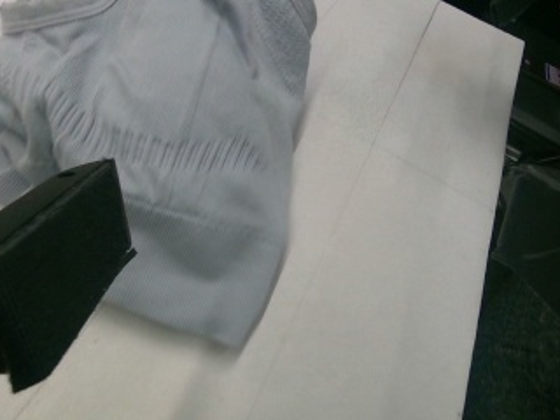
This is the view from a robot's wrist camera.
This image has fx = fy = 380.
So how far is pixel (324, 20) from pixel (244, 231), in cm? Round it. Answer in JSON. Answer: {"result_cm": 26}
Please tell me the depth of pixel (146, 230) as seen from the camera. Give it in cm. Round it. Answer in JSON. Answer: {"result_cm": 18}
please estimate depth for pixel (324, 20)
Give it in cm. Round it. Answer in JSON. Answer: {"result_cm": 36}
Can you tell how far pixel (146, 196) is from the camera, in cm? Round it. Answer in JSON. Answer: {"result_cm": 17}
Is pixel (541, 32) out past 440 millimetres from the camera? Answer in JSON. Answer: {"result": true}
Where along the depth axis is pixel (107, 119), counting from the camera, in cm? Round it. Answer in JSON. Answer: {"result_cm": 18}
